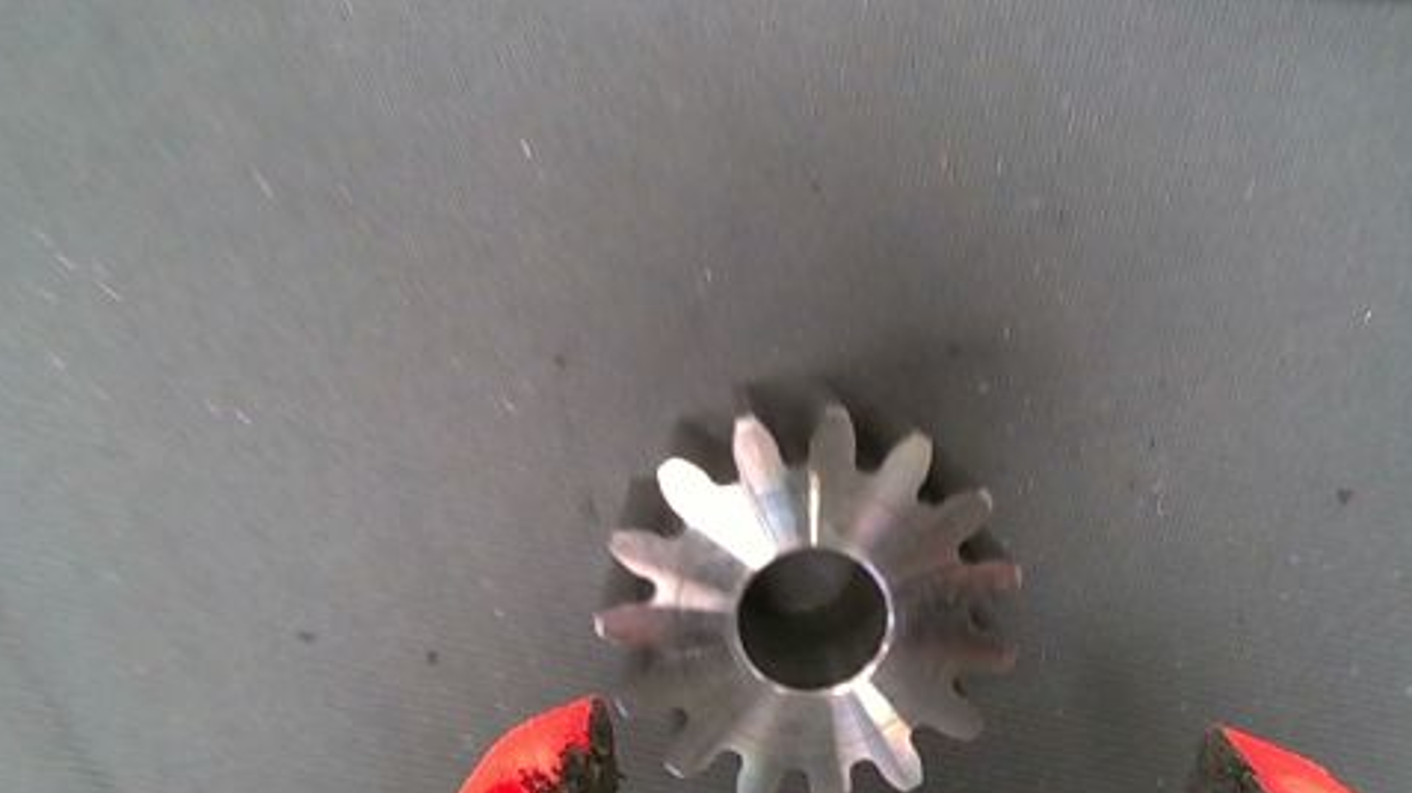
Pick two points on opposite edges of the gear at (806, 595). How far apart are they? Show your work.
Physical size ~ 3.9 cm
Endpoints: (793, 768), (820, 417)
Size in pixels = sqrt((820 - 793)**2 + (768 - 417)**2) = 352 px
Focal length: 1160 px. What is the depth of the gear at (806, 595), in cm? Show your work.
Depth = focal length * physical size / size in pixels = 1160 * 3.9 / 352 = 12.9 cm
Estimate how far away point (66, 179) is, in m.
0.120
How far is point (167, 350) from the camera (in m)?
0.124
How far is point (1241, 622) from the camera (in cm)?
14.1
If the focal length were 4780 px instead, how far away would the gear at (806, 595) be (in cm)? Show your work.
Depth = focal length * physical size / size in pixels = 4780 * 3.9 / 352 = 53.0 cm
